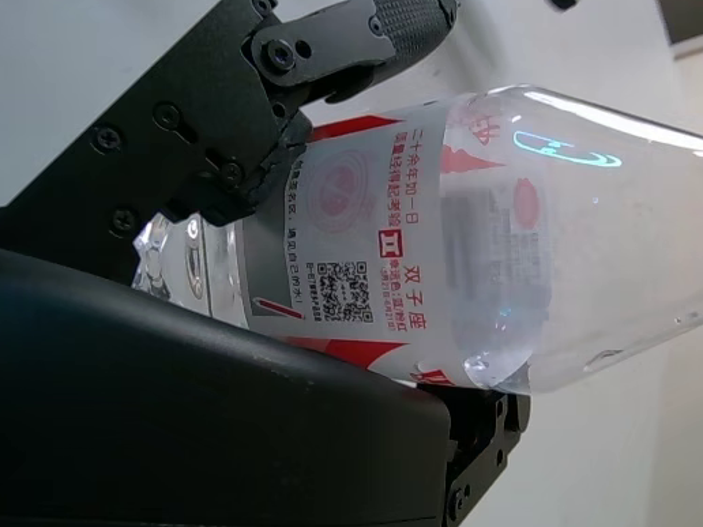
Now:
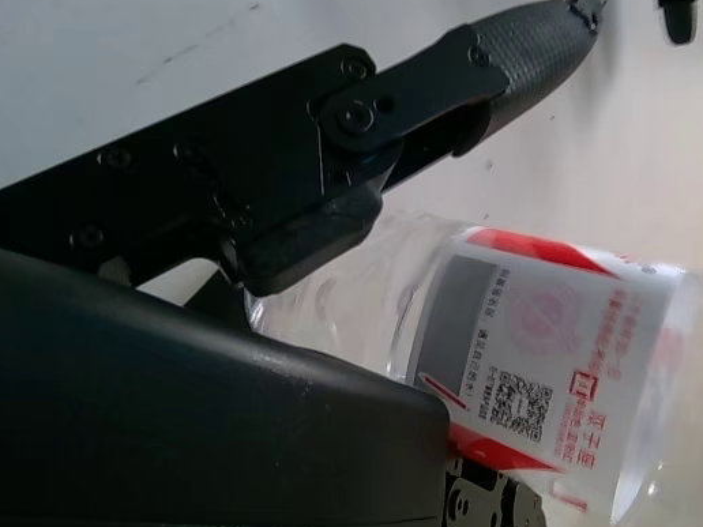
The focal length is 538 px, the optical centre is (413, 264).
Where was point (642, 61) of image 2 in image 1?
[533, 34]
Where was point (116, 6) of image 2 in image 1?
out of view
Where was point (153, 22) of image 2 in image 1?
out of view
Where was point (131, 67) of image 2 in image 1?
out of view
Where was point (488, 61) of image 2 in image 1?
moved
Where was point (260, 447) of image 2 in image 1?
on the gripper
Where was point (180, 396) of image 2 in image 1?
on the gripper
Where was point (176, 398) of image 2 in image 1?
on the gripper
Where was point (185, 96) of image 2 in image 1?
out of view
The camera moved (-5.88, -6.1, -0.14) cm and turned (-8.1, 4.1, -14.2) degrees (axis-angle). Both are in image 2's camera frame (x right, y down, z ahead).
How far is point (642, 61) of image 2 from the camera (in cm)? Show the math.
In image 1: (533, 34)
Lens distortion: small
Corrected for the turn = (533, 34) rotated by (8.1, -4.1, 14.2) degrees = (565, -22)
Parallax in y = -22 − 61 = -83 px
Pixels from centre = -22 − 264 = -286 px
Depth = (focal length × move down − pixels from centre × move ahead) ÷ parallax = (538 × (-6.1) − (-286) × (-0.14)) ÷ (-83) = (-3281.8 − 40.04) ÷ (-83) = -3321.84 ÷ (-83) = 40.0 cm
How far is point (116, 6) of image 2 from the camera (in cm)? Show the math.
In image 1: out of view, so can't triangulate
Depth ≈ 11.2 cm
